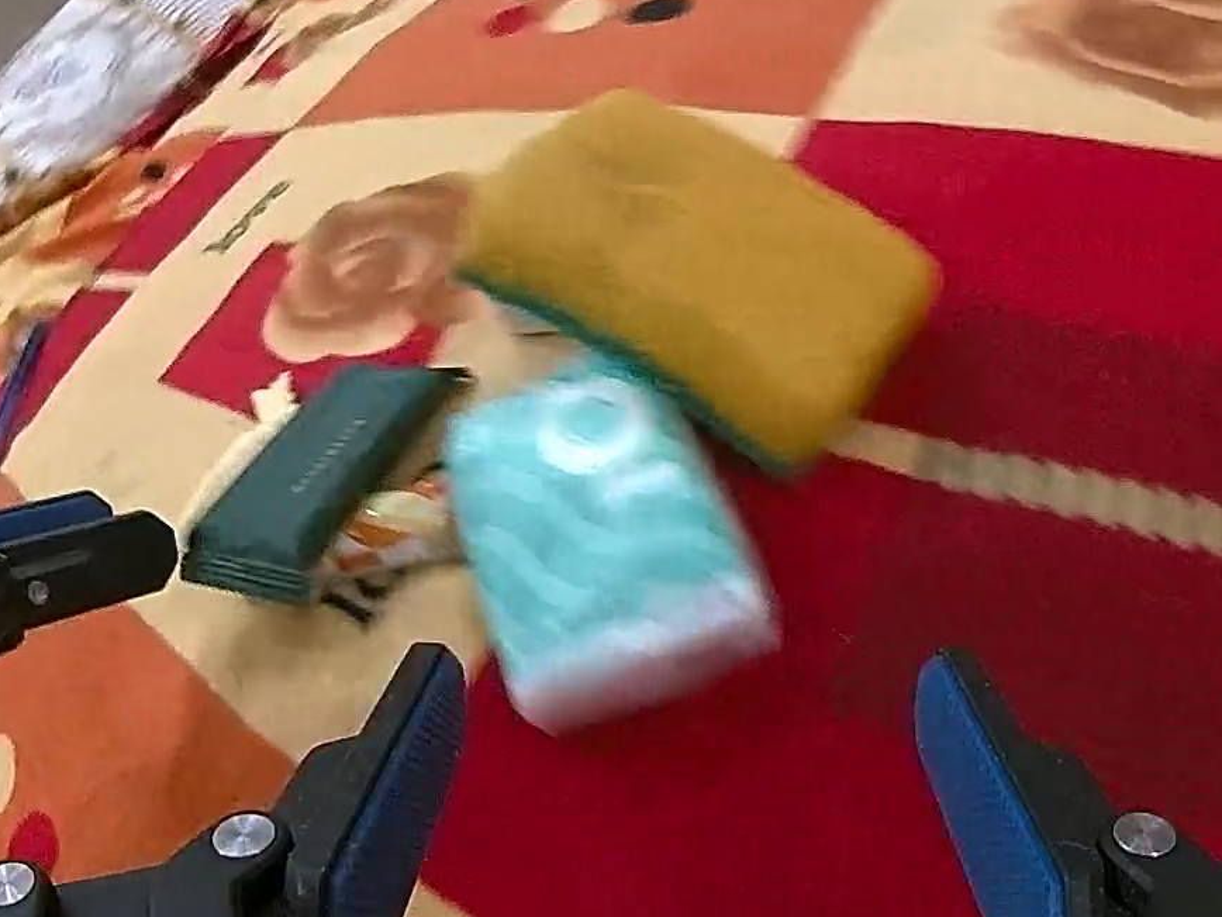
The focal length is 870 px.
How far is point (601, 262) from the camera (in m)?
0.183
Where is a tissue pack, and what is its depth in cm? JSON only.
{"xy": [608, 555], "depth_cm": 16.7}
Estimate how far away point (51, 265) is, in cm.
71.6
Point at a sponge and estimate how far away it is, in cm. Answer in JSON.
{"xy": [714, 259], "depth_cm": 18.6}
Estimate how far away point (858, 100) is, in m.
0.292
